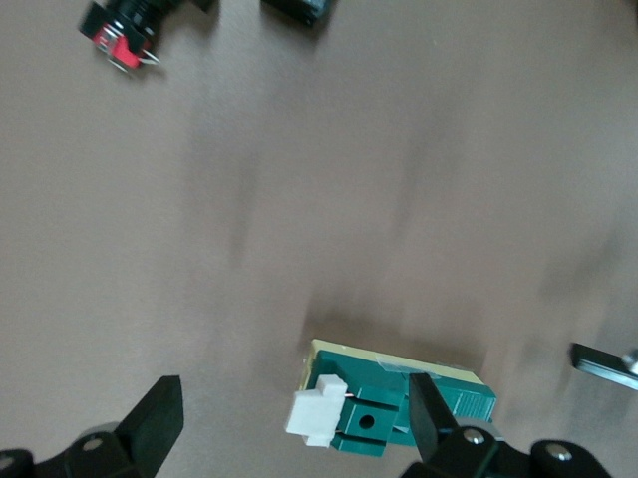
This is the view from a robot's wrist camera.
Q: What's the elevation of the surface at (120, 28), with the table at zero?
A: 21 mm
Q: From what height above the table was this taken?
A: 227 mm
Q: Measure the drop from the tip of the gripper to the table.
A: 78 mm
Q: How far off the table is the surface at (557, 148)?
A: 0 mm
